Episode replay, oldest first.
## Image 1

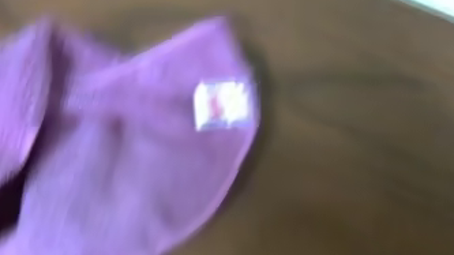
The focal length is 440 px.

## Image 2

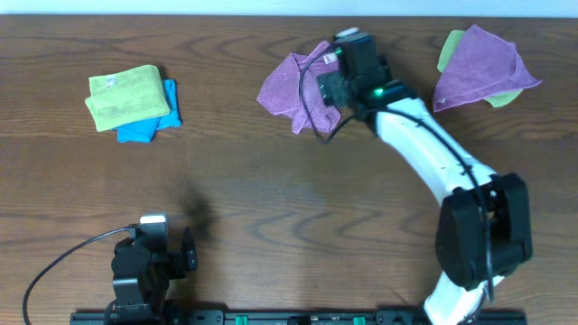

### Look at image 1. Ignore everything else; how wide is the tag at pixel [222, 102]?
1.4 inches.

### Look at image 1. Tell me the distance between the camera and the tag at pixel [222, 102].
10.6 inches.

